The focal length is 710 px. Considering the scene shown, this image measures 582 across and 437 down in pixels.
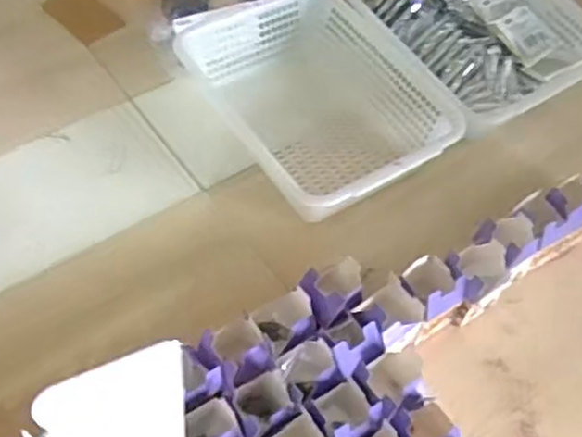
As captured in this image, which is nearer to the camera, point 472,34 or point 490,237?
point 490,237

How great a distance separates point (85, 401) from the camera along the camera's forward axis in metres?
0.308

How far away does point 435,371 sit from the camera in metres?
0.842

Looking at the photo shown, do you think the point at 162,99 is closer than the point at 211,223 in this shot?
No

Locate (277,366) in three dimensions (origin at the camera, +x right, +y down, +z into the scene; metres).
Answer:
(-0.014, 0.153, 0.735)

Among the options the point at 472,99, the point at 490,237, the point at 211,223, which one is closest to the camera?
the point at 490,237

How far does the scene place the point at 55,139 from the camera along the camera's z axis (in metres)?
0.996

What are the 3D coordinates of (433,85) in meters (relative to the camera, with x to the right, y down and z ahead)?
(0.200, -0.187, 0.998)

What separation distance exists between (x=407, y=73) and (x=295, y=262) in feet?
1.090

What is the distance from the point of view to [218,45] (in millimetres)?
1046

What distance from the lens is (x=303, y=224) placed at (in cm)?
94.1

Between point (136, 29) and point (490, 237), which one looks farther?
point (136, 29)

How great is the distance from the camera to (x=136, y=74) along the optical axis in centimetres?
107.4

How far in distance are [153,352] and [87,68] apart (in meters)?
0.858

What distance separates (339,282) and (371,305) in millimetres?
47

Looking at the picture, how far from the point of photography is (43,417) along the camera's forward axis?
30.0 cm

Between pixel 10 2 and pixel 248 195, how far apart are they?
56.8 cm

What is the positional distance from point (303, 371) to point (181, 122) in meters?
0.443

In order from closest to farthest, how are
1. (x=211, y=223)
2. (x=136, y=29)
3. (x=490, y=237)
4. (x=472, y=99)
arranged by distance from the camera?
(x=490, y=237), (x=211, y=223), (x=472, y=99), (x=136, y=29)

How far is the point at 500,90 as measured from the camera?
101.4 cm

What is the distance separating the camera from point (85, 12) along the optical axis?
1.153m

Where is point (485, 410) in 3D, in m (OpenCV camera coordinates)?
(0.224, 0.222, 0.817)

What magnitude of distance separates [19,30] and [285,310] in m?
0.691
